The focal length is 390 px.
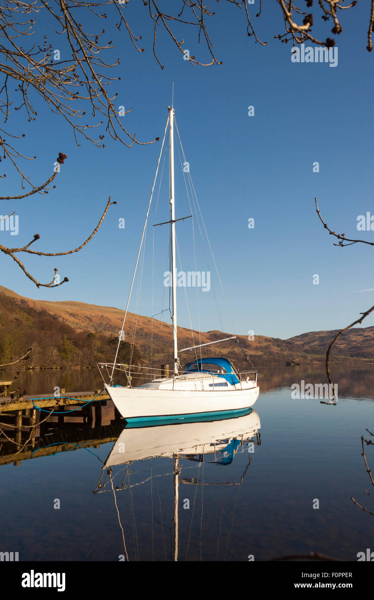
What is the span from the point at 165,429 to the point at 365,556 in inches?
517

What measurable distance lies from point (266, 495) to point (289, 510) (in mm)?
1160

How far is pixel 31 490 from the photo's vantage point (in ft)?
34.1

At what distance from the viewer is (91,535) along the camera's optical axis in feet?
24.5

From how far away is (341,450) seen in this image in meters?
15.1

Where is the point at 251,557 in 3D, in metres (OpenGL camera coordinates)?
(1.09, -4.32, -6.52)

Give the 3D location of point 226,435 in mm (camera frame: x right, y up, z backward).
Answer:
(1810, -6155, -17656)

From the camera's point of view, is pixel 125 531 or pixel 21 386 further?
pixel 21 386

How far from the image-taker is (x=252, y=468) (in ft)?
40.6

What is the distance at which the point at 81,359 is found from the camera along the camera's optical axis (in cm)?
7588

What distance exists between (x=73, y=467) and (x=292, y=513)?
747cm

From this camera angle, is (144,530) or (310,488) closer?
(144,530)

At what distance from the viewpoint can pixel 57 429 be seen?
20.4 metres

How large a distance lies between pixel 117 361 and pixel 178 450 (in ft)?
204

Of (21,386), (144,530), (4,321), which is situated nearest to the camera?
(144,530)

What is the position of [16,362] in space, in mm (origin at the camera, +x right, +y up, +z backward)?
(-1298, -474, -2961)

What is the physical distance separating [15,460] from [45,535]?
6684mm

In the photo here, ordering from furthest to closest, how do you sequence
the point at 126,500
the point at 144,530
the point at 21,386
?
the point at 21,386, the point at 126,500, the point at 144,530

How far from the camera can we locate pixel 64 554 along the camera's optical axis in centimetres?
667

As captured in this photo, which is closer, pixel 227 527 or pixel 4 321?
pixel 227 527

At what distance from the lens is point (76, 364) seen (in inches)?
2928

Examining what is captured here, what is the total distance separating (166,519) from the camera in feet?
27.3

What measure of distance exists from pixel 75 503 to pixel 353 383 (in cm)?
4467
